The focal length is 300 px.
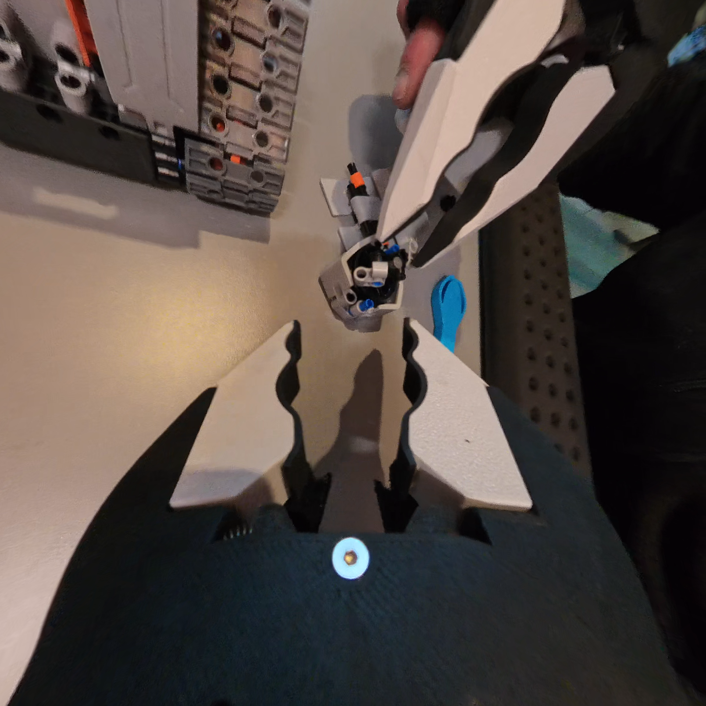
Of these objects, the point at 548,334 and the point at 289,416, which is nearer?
the point at 289,416

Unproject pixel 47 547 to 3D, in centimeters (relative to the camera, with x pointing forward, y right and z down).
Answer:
(10.2, -10.5, 6.7)

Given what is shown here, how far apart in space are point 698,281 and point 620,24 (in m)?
0.199

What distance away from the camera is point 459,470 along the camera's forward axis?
6.8cm

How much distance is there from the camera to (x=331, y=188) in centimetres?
18.5

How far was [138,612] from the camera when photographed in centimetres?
4.3

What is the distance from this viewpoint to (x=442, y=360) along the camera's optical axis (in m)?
0.104

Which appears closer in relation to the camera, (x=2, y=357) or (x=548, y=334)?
(x=2, y=357)

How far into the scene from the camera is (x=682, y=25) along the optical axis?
4.45 inches

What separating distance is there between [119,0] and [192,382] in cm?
11.6

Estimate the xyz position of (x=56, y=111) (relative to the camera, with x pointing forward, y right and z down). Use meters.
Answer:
(0.099, -0.099, -0.081)

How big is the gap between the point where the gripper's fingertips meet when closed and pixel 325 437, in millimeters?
61

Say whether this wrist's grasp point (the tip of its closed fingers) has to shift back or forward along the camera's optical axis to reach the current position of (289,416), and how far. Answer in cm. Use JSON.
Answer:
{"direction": "back", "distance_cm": 7.1}

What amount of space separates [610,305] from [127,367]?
0.358 m

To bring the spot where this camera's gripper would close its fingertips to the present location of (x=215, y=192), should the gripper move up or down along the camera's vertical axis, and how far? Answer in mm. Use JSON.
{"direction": "up", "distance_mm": 57}

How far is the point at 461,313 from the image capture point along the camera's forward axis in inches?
8.16

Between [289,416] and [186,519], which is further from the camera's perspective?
[289,416]

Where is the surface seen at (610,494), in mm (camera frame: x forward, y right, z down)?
(220, 191, 105)

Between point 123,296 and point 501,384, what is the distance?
22.0 centimetres

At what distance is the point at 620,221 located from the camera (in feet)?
8.189

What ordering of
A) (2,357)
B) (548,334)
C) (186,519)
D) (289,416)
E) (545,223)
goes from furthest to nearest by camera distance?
1. (545,223)
2. (548,334)
3. (2,357)
4. (289,416)
5. (186,519)

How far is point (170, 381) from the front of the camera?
128 mm

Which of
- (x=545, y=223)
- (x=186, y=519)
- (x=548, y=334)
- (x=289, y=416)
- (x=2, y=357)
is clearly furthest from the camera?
(x=545, y=223)

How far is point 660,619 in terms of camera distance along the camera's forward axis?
199 mm

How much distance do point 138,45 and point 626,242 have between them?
3.465 metres

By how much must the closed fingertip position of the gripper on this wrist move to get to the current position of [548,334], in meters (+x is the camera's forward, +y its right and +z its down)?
(0.083, 0.155, 0.001)

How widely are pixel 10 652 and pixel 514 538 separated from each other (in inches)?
6.12
